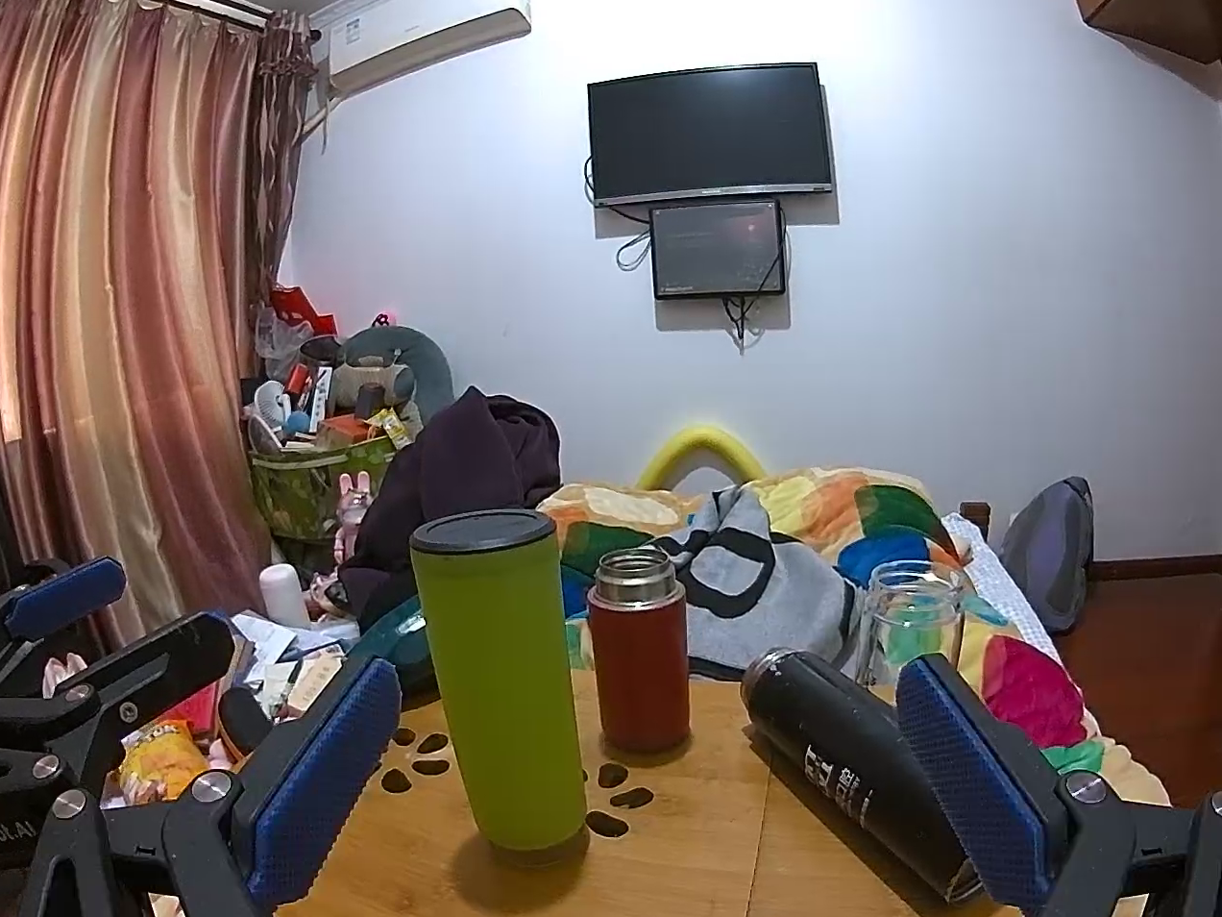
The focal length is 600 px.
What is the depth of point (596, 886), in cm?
25.1
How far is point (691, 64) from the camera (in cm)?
156.1
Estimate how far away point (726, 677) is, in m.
0.54
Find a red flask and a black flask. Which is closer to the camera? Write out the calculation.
Red flask: at (640, 650), depth: about 34.7 cm
Black flask: at (859, 780), depth: about 26.0 cm
Depths: 26.0 < 34.7
Closer: black flask
